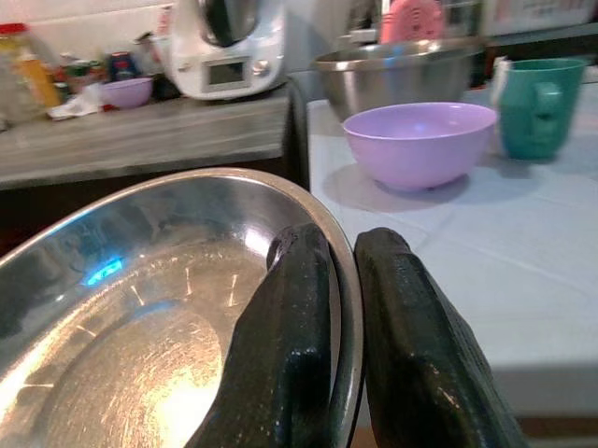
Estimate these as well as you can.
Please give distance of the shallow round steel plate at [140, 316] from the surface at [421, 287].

roughly 13.6 cm

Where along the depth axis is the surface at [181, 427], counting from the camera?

11.6 cm, roughly.

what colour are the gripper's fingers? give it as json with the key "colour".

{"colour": "black"}

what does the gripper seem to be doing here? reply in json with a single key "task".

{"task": "holding a round metal dish by its rim"}

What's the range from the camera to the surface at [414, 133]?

Its depth is about 43.1 cm.

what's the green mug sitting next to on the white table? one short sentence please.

the green mug is next to a purple bowl.

